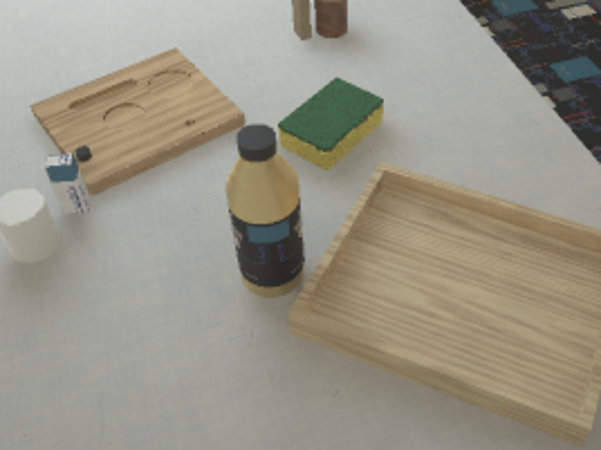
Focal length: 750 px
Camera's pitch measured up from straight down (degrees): 41
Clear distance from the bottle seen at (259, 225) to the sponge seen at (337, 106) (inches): 4.2
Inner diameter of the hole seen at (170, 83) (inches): 2.0
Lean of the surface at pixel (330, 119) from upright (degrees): 90
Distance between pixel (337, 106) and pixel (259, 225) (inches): 9.5
